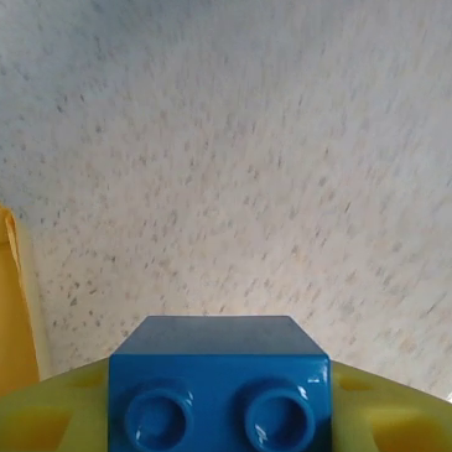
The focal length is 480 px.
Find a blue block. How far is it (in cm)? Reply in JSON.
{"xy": [221, 406], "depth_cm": 6.7}
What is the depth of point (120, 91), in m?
0.321
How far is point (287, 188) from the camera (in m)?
0.290
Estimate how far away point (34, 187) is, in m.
0.294
